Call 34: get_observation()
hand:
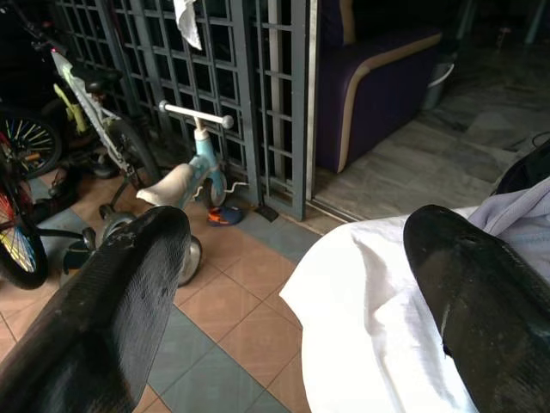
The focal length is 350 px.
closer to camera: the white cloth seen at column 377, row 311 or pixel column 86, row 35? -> Of the white cloth seen at column 377, row 311 and pixel column 86, row 35, the one in front from the camera's view is the white cloth seen at column 377, row 311.
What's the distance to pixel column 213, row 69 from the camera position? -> The camera's distance to pixel column 213, row 69 comes out to 116.0 centimetres.
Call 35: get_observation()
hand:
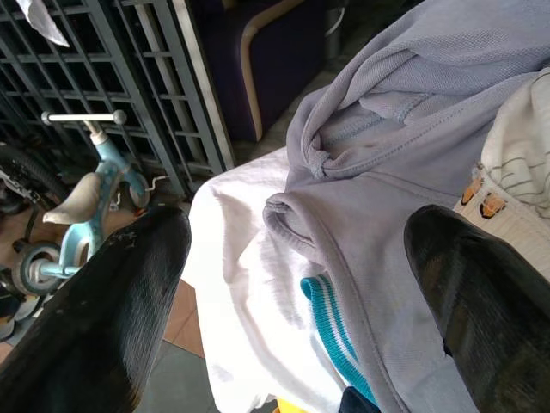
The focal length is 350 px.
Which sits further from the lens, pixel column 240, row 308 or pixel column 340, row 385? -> Of pixel column 340, row 385 and pixel column 240, row 308, the one sitting further away is pixel column 240, row 308.
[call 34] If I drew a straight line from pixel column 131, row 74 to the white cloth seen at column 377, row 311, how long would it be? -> In the real scene, pixel column 131, row 74 and the white cloth seen at column 377, row 311 are separated by 148.7 centimetres, point to point.
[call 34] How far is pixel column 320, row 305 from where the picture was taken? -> Judging by eye, pixel column 320, row 305 is 37.9 centimetres from the camera.
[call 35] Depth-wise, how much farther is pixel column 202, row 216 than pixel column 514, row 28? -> Relative to the camera, pixel column 202, row 216 is deeper than pixel column 514, row 28 by 17.4 centimetres.
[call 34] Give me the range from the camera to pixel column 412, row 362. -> Pixel column 412, row 362 sits 25.8 centimetres from the camera.
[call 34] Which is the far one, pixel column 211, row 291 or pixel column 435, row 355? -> Seen from the camera, of pixel column 211, row 291 and pixel column 435, row 355 the further one is pixel column 211, row 291.
